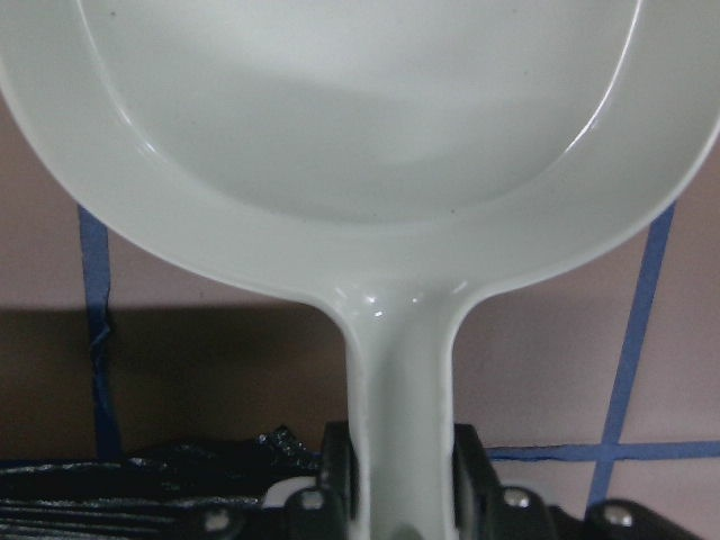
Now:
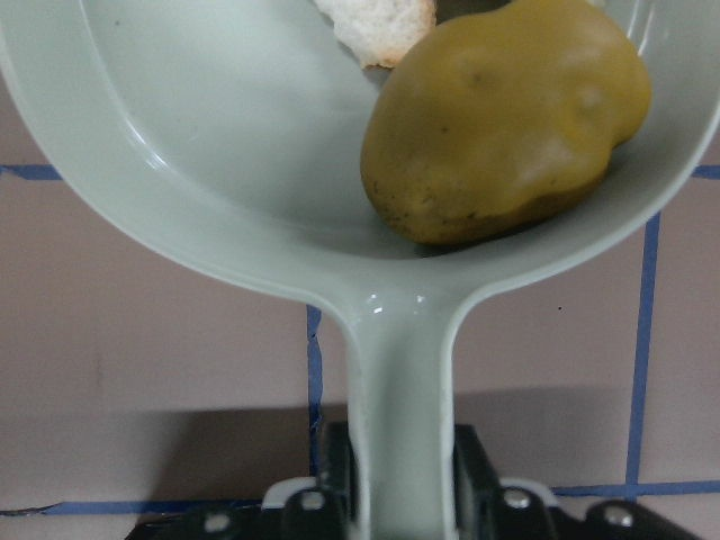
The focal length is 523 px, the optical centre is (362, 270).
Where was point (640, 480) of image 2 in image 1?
[621, 441]
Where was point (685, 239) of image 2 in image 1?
out of view
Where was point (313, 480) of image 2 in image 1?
on the gripper
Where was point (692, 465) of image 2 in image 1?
[699, 418]
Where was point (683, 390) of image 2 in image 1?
[705, 308]
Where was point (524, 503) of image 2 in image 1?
on the gripper
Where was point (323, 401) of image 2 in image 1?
[116, 300]
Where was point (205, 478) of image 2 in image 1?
out of view
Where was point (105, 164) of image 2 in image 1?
out of view
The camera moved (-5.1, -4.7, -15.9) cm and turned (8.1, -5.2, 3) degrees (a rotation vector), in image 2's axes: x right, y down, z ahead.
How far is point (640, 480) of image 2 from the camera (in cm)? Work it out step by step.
Same point in image 1: (621, 441)
Lens distortion: small
Corrected for the turn = (621, 441) rotated by (-8.1, 5.2, -3) degrees = (713, 522)
Shift in x = 713 - 640 = 73 px
Pixels from centre = 713 - 362 = 351 px
Depth = (focal length * move right - pixels from centre * move ahead) / shift = (523 * (-5.1) - 351 * (-15.9)) / 73 = (-2667.3 - (-5580.9)) / 73 = 2913.6 / 73 = 39.9 cm
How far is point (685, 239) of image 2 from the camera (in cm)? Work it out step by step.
Same point in image 1: out of view, so can't triangulate
Depth ~ 37.3 cm
